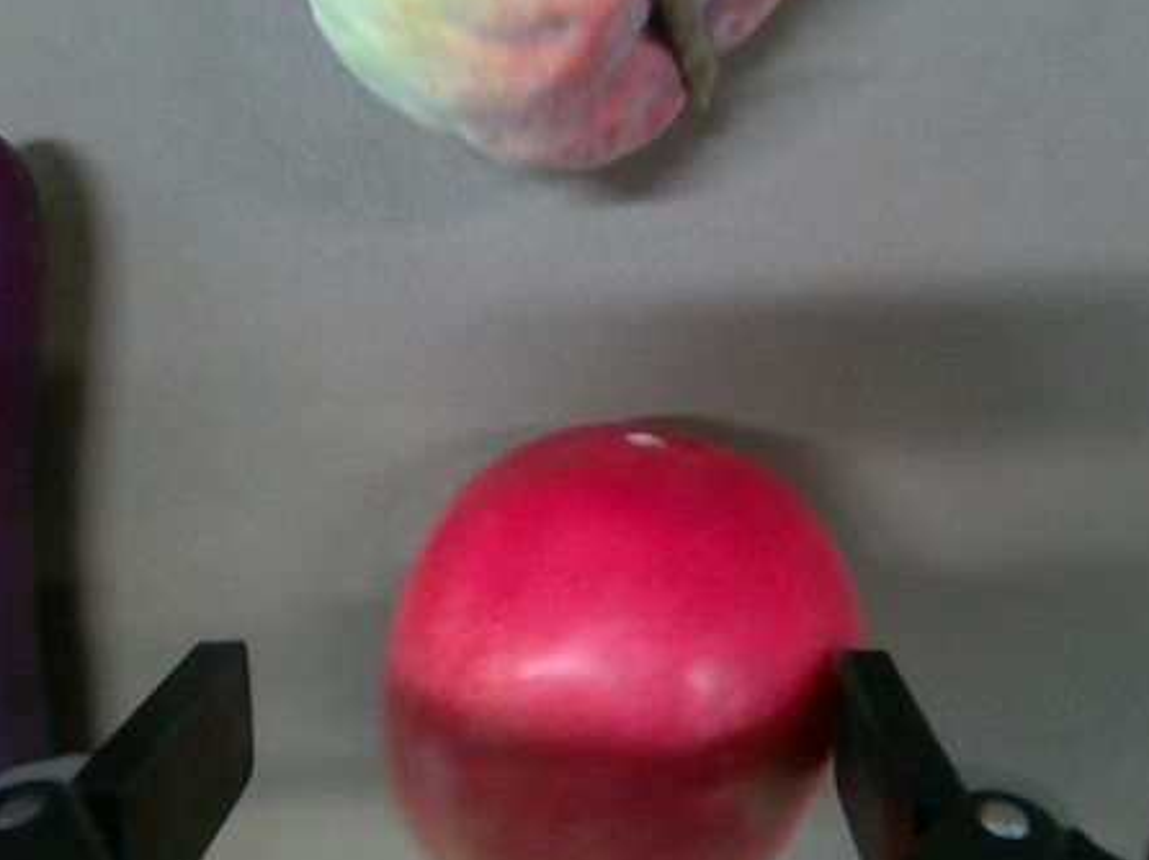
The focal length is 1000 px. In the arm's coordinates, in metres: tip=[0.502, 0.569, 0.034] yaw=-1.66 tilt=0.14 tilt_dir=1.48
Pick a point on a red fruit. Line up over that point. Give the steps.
Red fruit: pixel (627, 665)
Where the gripper would land: (551, 670)
Error right in the image ≈ 0.016 m
Error up in the image ≈ 0.014 m
Image right, in the arm's axes = (cos(yaw), sin(yaw)) = (cos(-1.66), sin(-1.66)) = (-0.089, -0.996)
Image up, in the arm's axes = (-sin(yaw), cos(yaw)) = (0.996, -0.089)
Move = error right * image right + error up * image up = 0.016 * (-0.089, -0.996) + 0.014 * (0.996, -0.089) = (0.013, -0.017) m
New position = tip + move = (0.502, 0.569) + (0.013, -0.017) = (0.515, 0.552) m
Distance to move = sqrt(0.013^2 + (-0.017)^2) = 0.021 m
Lined up to begin with (within 0.02 m)? 0.021 >= 0.02, so no
